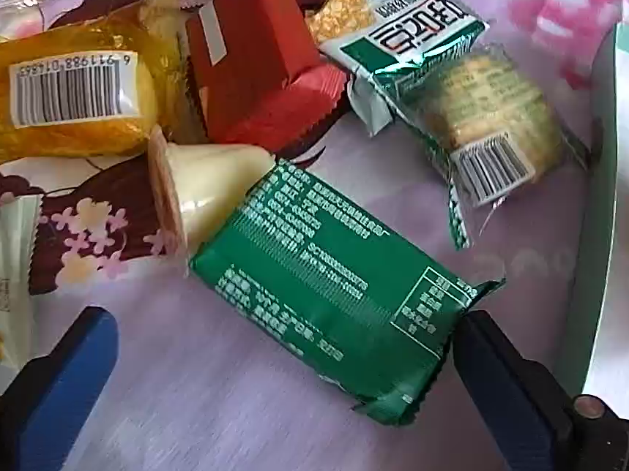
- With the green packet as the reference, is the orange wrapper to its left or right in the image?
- left
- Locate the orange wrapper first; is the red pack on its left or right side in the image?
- right
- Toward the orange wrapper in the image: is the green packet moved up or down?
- up
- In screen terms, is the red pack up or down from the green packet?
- up
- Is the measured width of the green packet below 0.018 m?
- no
